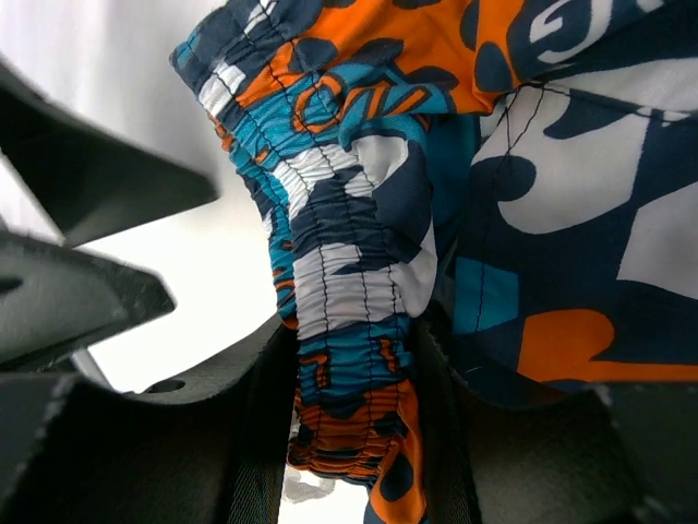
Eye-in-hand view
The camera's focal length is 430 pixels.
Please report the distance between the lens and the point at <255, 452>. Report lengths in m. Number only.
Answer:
0.093
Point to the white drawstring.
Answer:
white drawstring not visible
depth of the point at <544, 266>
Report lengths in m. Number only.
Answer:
0.118
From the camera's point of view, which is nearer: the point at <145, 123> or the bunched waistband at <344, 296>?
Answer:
bunched waistband at <344, 296>
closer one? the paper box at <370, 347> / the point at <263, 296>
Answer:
no paper box in this image
